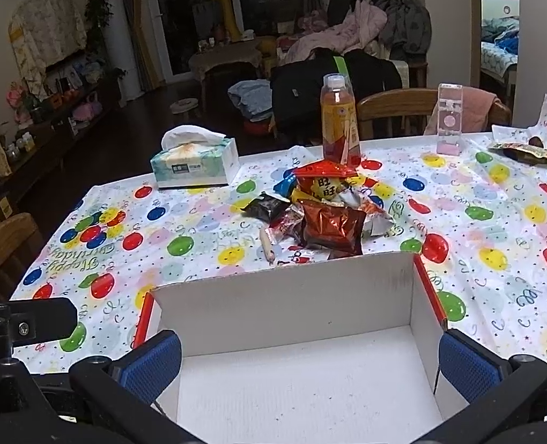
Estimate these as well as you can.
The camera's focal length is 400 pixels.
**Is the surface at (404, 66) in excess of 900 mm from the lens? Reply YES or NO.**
YES

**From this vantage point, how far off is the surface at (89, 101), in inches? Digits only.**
148.1

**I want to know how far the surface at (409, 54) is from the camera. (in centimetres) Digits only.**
206.5

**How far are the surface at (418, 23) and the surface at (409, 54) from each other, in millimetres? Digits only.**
196

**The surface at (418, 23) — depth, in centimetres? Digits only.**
194.8

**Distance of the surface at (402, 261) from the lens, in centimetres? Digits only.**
38.1

